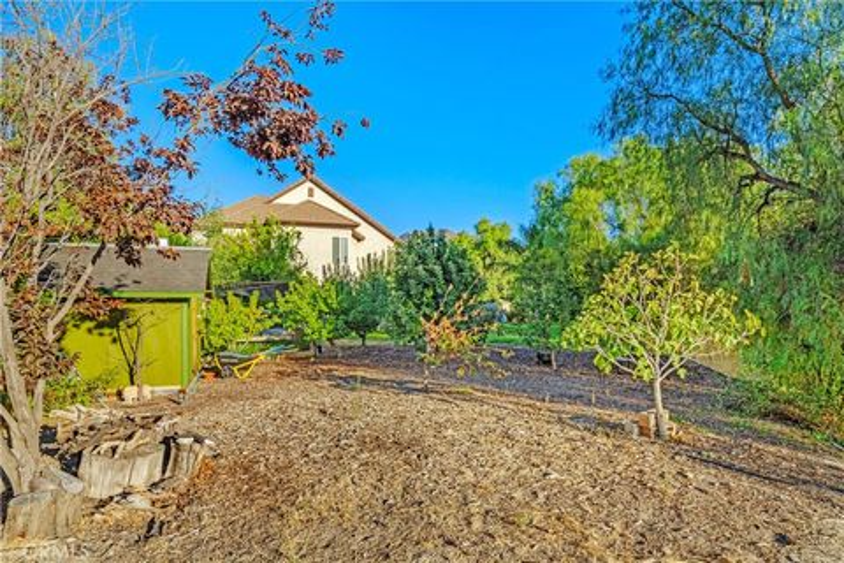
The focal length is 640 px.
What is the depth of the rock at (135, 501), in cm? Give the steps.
Edge pixels: (121, 500), (152, 503)
Actual size ≈ 26.8 cm
Size in the image = √((152 − 121)² + (503 − 500)²) = 31 px
Distance from the camera = focal length × actual size / size in the image = 640 × 26.8 / 31 = 553.3 cm
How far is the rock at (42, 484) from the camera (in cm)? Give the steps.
Edge pixels: (29, 486), (59, 486)
Actual size ≈ 24.5 cm
Size in the image = 59 − 29 = 30 px
Distance from the camera = focal length × actual size / size in the image = 640 × 24.5 / 30 = 522.7 cm
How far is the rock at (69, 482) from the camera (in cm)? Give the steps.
Edge pixels: (50, 471), (83, 489)
Actual size ≈ 31.9 cm
Size in the image = √((83 − 50)² + (489 − 471)²) = 38 px
Distance from the camera = focal length × actual size / size in the image = 640 × 31.9 / 38 = 537.3 cm
